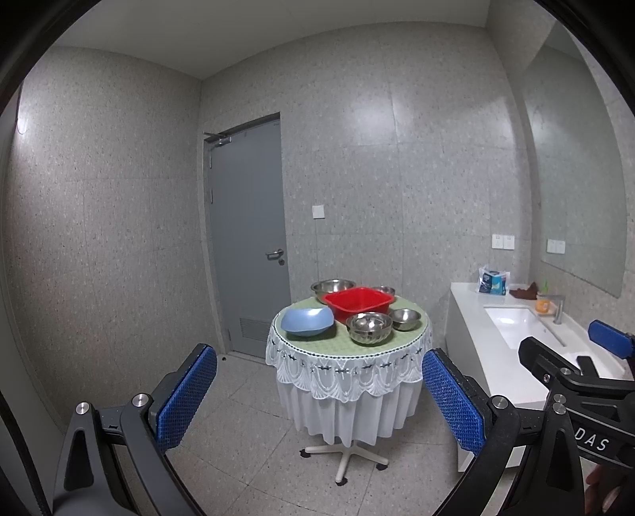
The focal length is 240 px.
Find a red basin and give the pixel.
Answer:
(356, 302)

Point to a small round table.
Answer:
(313, 343)

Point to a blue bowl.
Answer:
[307, 320]

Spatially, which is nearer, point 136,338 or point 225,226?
point 136,338

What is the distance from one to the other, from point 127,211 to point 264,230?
4.009 feet

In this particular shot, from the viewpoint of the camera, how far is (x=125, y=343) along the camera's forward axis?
1494 mm

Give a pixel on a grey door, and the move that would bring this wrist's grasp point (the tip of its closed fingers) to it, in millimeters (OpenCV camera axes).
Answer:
(245, 238), offset (-700, -389, 2137)

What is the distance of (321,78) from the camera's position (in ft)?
5.233

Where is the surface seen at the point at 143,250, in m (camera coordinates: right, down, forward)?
(-1.435, -0.207, 1.661)

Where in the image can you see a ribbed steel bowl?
(370,328)

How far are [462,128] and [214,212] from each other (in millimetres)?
2354

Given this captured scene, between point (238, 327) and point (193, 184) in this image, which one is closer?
point (193, 184)

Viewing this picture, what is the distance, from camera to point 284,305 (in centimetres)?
226.1

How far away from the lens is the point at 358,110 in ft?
5.133

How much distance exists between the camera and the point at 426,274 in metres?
1.636

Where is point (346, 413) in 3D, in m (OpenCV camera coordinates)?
(0.081, 0.434, 0.703)

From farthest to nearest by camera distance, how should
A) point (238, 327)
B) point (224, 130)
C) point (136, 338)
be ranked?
point (238, 327) → point (224, 130) → point (136, 338)

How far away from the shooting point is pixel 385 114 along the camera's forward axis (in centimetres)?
149.5

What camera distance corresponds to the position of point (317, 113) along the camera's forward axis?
169.0 cm

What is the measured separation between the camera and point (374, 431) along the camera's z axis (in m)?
0.717

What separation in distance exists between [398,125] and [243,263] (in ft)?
5.980

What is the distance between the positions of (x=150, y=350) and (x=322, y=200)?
1912mm

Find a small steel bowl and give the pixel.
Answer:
(404, 318)
